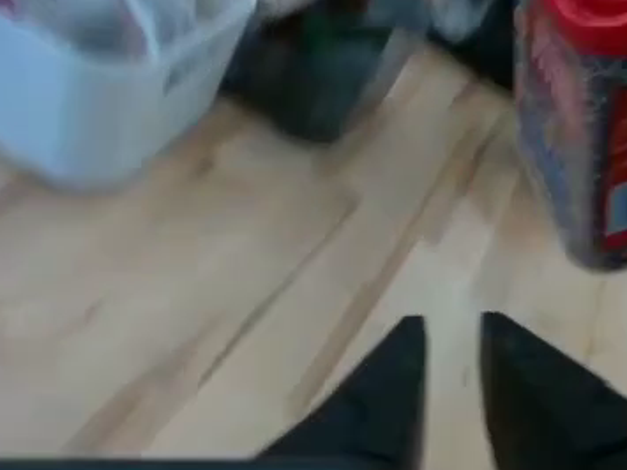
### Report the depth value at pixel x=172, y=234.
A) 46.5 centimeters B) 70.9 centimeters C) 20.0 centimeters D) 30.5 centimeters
D)

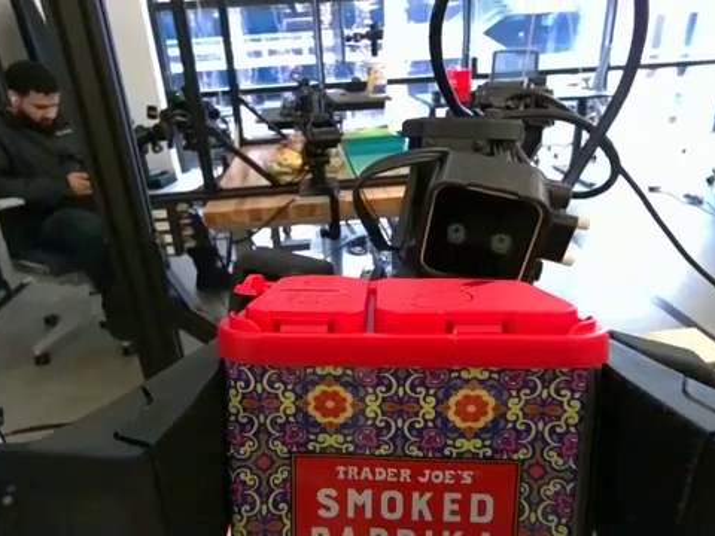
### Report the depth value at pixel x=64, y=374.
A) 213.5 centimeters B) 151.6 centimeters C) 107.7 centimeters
A)

